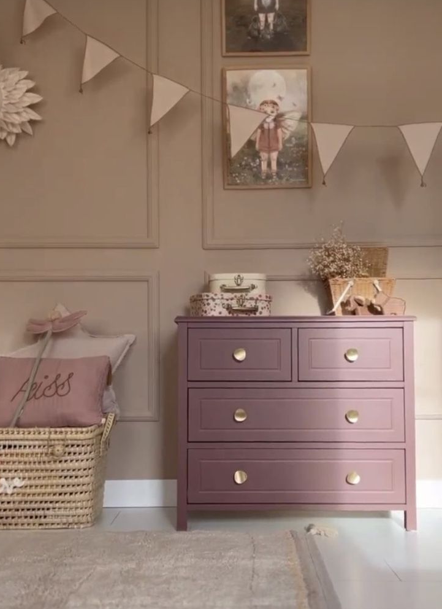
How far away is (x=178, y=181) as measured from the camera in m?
3.17

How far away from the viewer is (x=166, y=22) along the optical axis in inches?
126

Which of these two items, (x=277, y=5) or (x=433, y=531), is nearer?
(x=433, y=531)

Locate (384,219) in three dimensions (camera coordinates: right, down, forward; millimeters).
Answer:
(758, -394, 3139)

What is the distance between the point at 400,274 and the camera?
10.2ft

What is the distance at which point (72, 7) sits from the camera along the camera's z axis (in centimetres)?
319

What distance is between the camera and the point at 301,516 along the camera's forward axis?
2.84m

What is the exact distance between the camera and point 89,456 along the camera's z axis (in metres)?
2.64

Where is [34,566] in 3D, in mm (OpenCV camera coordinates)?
(-554, 778, 2010)

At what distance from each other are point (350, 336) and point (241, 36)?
5.06 feet

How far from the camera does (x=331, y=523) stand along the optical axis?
2.73 meters

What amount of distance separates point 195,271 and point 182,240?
0.16 m

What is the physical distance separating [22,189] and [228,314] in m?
1.19

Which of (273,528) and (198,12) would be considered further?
(198,12)

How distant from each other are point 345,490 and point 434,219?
134 centimetres

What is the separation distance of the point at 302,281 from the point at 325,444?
0.84m

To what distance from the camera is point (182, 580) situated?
6.07 ft

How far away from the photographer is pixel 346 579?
2.04 m

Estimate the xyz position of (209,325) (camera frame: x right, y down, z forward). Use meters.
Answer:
(-0.05, 0.08, 2.64)

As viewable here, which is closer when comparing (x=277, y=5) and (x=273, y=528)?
(x=273, y=528)

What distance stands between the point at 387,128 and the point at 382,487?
1.63 meters
